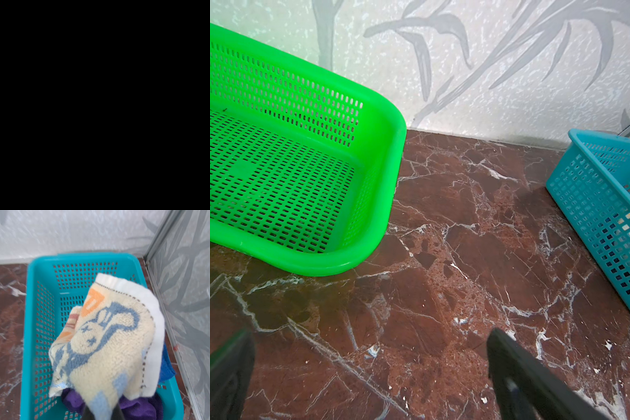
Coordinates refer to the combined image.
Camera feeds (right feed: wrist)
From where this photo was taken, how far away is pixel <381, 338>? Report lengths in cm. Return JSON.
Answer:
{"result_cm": 24.7}
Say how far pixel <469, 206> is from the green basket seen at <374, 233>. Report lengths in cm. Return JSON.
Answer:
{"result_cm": 26.0}
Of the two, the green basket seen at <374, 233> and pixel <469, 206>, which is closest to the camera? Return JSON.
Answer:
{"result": "green basket seen at <374, 233>"}
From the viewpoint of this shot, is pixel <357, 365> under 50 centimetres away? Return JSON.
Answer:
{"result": true}
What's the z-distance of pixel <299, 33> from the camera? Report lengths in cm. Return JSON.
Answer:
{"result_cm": 33.0}
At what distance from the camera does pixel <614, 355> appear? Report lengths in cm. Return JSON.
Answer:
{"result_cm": 37.6}
